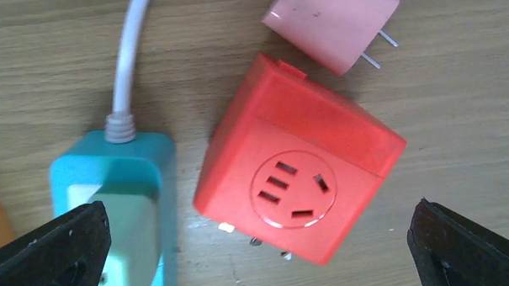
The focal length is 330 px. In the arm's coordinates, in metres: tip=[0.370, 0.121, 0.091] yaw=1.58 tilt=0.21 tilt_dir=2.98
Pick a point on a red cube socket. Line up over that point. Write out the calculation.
Red cube socket: pixel (299, 175)
Spot straight below the gripper: (258, 187)
Gap right in the picture ≈ 0.014 m
Gap up in the picture ≈ 0.004 m
Picture right, in the arm's axes = (cos(yaw), sin(yaw)) = (cos(1.58), sin(1.58)) = (-0.009, 1.000)
Picture up, in the arm's axes = (-sin(yaw), cos(yaw)) = (-1.000, -0.009)
Move = gap right × picture right + gap up × picture up = 0.014 × (-0.009, 1.000) + 0.004 × (-1.000, -0.009) = (-0.004, 0.014) m
New position = tip + move = (0.370, 0.121) + (-0.004, 0.014) = (0.366, 0.135) m
Length of the move = √((-0.004)² + 0.014²) = 0.015 m
Lined up already (within 0.02 m)? 0.015 < 0.02, so yes
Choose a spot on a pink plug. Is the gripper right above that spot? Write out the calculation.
Pink plug: pixel (333, 2)
Spot straight below the gripper: (258, 187)
Gap right in the picture ≈ 0.032 m
Gap up in the picture ≈ 0.064 m
Picture right, in the arm's axes = (cos(yaw), sin(yaw)) = (cos(1.58), sin(1.58)) = (-0.009, 1.000)
Picture up, in the arm's axes = (-sin(yaw), cos(yaw)) = (-1.000, -0.009)
Move = gap right × picture right + gap up × picture up = 0.032 × (-0.009, 1.000) + 0.064 × (-1.000, -0.009) = (-0.064, 0.031) m
New position = tip + move = (0.370, 0.121) + (-0.064, 0.031) = (0.306, 0.152) m
Length of the move = √((-0.064)² + 0.031²) = 0.071 m
Lined up (within 0.02 m)? 0.071 ≥ 0.02, so no
